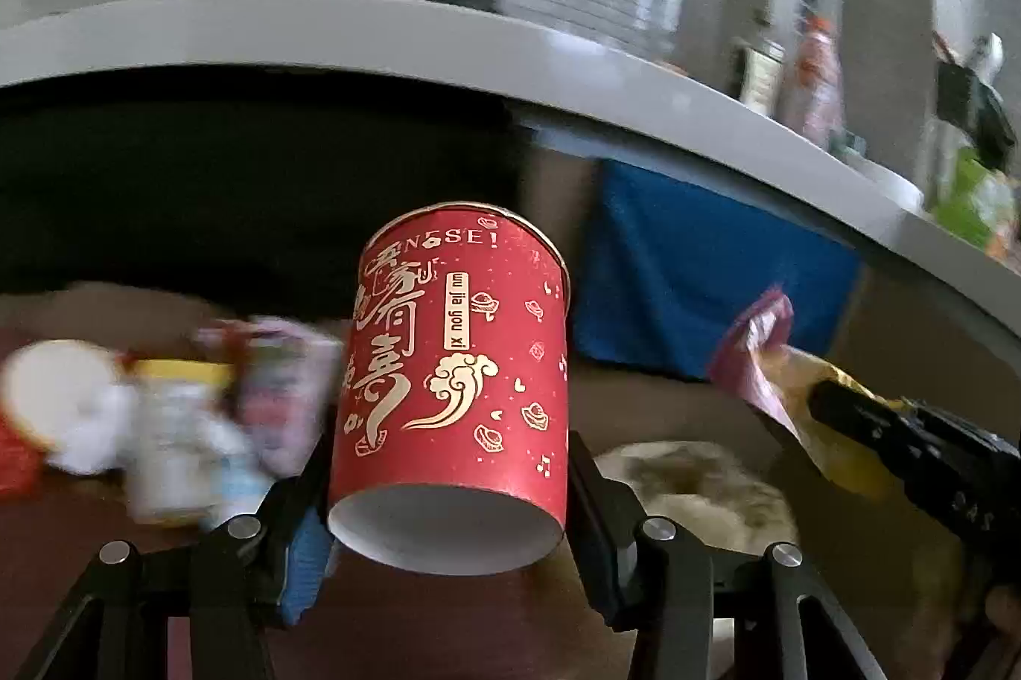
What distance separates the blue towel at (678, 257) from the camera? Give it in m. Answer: 0.332
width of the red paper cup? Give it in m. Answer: 0.047
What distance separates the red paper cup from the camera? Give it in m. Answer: 0.076
